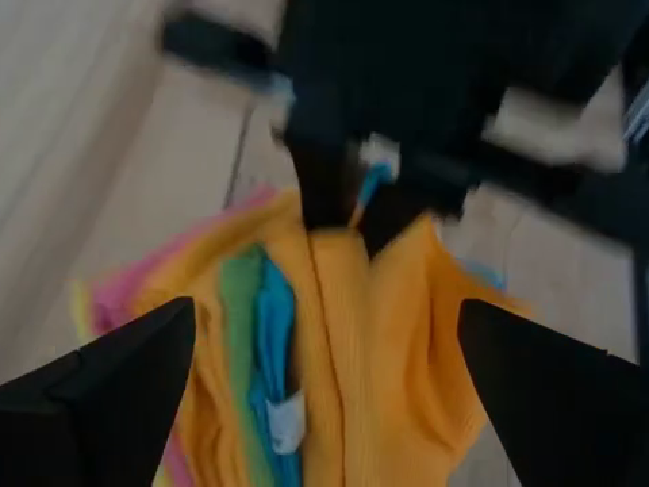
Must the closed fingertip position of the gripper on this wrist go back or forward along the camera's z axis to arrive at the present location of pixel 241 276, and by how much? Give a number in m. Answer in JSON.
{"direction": "forward", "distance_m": 0.033}

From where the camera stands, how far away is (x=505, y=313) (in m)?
0.096

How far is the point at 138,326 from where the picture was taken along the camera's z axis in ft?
0.275

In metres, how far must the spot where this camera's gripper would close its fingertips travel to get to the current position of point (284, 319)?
0.036

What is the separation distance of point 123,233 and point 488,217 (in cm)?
30.2

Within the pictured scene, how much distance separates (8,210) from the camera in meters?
0.265

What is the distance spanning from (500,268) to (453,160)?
10.58 inches

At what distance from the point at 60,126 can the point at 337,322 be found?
0.266m

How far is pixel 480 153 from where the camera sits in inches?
5.60

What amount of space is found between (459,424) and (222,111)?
0.899 feet

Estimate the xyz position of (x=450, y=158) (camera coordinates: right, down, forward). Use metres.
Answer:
(0.040, -0.027, 0.141)

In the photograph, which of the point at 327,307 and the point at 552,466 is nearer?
the point at 552,466

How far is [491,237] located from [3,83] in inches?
15.67

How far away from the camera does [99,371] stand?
0.065 metres

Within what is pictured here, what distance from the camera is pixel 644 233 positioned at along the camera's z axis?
12.4cm

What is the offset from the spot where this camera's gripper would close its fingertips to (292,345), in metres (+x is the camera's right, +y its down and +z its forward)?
(-0.014, 0.014, 0.035)

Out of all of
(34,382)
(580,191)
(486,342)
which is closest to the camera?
(34,382)

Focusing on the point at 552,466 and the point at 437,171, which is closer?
the point at 552,466

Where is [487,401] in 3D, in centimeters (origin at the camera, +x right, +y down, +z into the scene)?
(3.6, 3.5, 9.7)

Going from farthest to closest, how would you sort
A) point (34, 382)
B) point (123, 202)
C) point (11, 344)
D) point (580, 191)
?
point (123, 202)
point (11, 344)
point (580, 191)
point (34, 382)

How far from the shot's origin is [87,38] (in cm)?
32.6

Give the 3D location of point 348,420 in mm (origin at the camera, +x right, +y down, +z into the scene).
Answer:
(8, 59, 147)

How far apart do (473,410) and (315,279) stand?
0.127 metres

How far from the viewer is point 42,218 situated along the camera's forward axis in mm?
270

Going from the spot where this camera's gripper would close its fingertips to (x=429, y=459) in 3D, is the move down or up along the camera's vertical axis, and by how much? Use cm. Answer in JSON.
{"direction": "down", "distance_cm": 8.4}

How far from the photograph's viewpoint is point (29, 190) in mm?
273

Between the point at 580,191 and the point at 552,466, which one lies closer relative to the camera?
the point at 552,466
